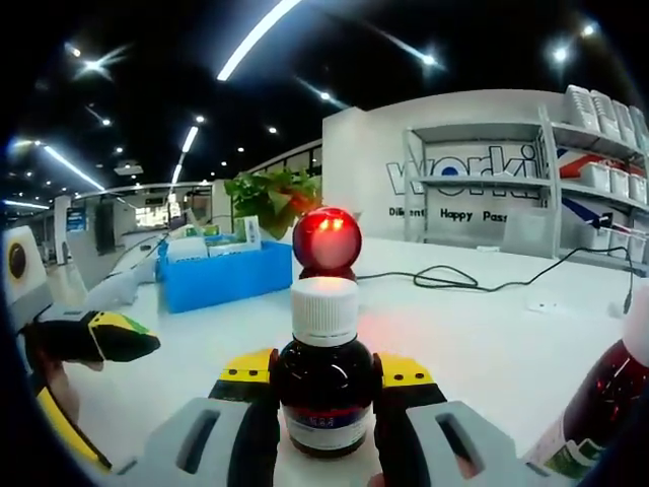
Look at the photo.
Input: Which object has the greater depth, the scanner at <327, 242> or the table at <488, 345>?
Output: The scanner.
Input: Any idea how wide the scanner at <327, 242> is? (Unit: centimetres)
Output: 9.1 centimetres.
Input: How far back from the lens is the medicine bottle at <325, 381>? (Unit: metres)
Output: 0.074 metres.
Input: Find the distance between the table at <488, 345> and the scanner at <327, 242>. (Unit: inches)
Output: 8.8 inches.
